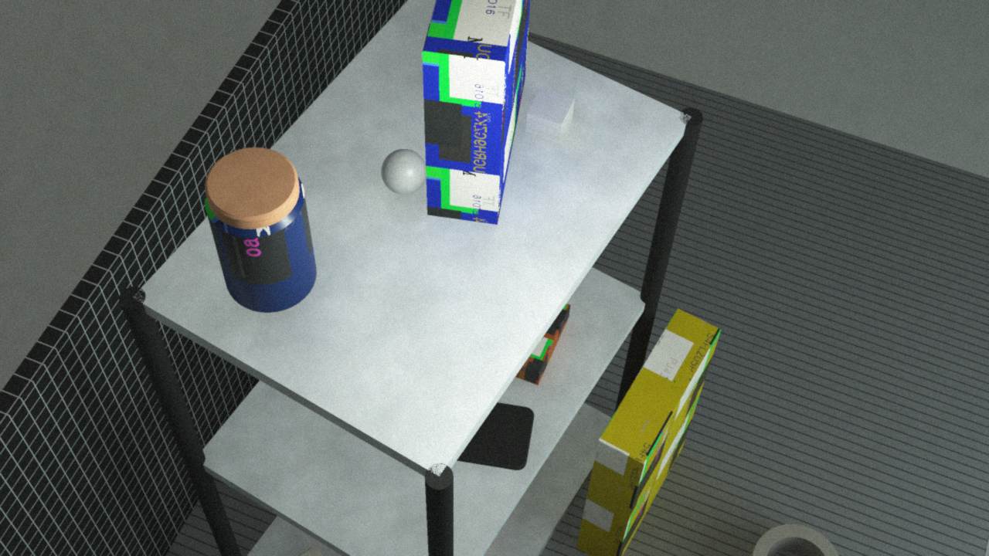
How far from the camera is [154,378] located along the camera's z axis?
1.166 meters

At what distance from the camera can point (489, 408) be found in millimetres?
1033

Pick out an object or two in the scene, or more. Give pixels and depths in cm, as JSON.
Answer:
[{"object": "ball", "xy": [403, 171], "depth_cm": 110.7}]

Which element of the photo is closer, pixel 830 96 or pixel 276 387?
pixel 276 387

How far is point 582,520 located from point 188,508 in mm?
495

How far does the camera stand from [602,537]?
1.560 metres

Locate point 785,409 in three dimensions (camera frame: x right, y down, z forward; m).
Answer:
(0.391, 0.177, 1.743)

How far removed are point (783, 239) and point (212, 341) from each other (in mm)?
1075

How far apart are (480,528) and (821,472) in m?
0.594

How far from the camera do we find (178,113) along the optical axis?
10.469ft

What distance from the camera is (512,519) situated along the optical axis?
1629 millimetres

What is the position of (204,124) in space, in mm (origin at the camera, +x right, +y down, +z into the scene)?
(-296, -156, 1324)

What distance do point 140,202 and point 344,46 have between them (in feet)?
1.386

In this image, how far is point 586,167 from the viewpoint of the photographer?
116.1 cm

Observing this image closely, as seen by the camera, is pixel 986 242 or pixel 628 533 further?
pixel 986 242

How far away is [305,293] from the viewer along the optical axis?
1.066 m

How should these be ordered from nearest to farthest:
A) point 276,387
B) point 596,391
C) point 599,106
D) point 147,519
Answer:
1. point 276,387
2. point 599,106
3. point 147,519
4. point 596,391

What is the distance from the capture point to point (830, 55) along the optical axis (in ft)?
11.001
